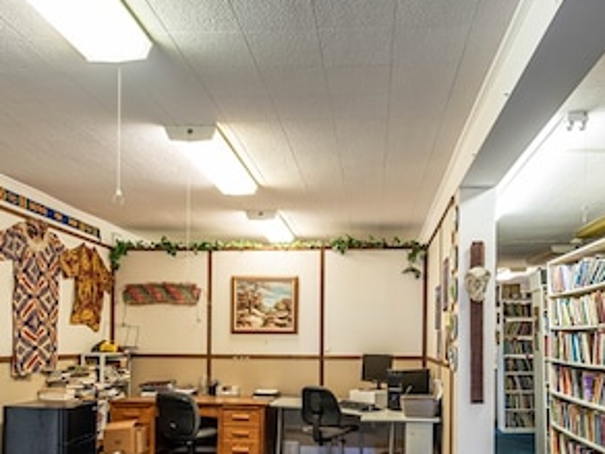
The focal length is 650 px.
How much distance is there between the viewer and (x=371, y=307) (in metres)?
7.13

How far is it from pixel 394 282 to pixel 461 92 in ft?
13.0

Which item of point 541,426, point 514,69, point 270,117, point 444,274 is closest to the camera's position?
point 514,69

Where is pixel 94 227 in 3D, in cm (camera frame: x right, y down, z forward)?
(-220, 1, 669)

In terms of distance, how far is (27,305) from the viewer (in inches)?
202

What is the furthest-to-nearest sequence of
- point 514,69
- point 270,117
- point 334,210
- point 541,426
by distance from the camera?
point 541,426
point 334,210
point 270,117
point 514,69

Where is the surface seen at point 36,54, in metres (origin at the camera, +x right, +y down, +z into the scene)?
(-1.20, -0.76, 2.92)

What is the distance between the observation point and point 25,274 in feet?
16.9

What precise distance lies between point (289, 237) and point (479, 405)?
327 cm

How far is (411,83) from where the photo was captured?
332cm

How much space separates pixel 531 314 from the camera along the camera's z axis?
32.0 ft

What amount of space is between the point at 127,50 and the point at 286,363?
5.04 metres

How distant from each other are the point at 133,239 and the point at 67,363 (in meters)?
2.07

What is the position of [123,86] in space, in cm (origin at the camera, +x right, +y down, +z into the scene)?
(-91, -70, 330)

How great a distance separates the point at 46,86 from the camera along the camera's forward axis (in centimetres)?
326

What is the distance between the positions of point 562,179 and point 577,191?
51 cm

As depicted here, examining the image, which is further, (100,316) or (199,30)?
(100,316)

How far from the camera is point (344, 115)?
3.74m

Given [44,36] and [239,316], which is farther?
[239,316]

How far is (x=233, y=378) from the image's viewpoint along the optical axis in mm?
7042

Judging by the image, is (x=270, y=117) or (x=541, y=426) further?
(x=541, y=426)

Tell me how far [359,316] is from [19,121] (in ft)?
14.3

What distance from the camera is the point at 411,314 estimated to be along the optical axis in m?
7.08
